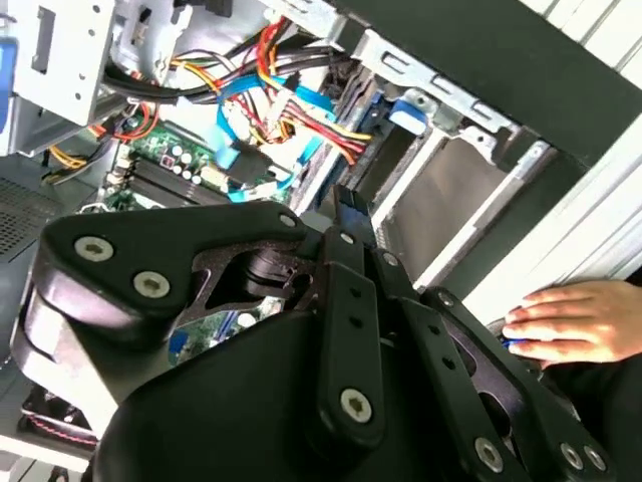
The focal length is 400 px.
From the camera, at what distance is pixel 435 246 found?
27.4 cm

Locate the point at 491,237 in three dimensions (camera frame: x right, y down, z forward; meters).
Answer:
(0.089, -0.001, 0.205)

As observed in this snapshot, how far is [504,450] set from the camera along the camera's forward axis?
70mm

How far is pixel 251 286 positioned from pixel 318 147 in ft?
0.609

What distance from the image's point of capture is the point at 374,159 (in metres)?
0.205

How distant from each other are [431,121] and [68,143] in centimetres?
33.2

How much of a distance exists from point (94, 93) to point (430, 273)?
195mm

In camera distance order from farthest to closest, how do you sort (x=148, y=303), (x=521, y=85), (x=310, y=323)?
(x=521, y=85) → (x=310, y=323) → (x=148, y=303)

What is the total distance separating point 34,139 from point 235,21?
0.572 feet

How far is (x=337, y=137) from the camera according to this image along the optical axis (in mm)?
197

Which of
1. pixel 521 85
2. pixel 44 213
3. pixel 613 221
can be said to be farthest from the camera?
pixel 613 221

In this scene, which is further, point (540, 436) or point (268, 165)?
point (268, 165)

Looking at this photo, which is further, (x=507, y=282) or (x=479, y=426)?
(x=507, y=282)

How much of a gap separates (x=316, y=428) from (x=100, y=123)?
1.035 feet

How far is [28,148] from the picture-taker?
0.214 m

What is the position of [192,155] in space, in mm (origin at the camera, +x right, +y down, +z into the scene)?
(-113, -74, 351)

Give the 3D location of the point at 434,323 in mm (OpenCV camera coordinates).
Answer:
(28, 21, 98)

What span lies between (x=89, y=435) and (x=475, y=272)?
1.096ft

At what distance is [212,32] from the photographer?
315mm

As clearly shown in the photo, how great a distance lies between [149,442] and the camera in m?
0.053

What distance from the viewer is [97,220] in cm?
7.7

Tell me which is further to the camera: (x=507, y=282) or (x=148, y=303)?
(x=507, y=282)

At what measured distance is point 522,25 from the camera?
156 millimetres
